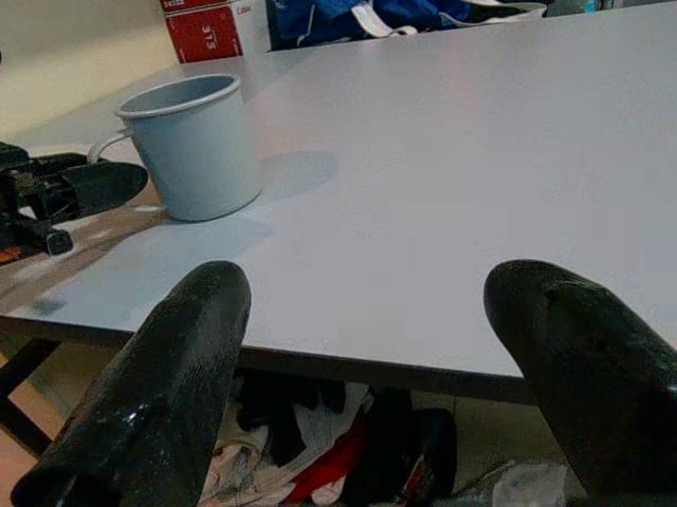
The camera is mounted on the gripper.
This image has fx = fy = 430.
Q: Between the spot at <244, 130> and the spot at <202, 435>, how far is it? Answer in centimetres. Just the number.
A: 24.6
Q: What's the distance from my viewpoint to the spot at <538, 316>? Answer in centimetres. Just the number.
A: 8.1
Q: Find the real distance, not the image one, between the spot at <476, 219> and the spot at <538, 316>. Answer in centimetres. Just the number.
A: 17.2
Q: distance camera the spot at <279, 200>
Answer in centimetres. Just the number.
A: 30.8
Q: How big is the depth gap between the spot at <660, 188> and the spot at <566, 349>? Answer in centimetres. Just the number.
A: 16.3
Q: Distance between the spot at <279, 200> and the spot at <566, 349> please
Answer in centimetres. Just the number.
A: 25.3
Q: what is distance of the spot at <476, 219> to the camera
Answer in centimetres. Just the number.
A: 24.5
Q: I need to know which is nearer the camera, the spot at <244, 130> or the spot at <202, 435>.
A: spot at <202, 435>
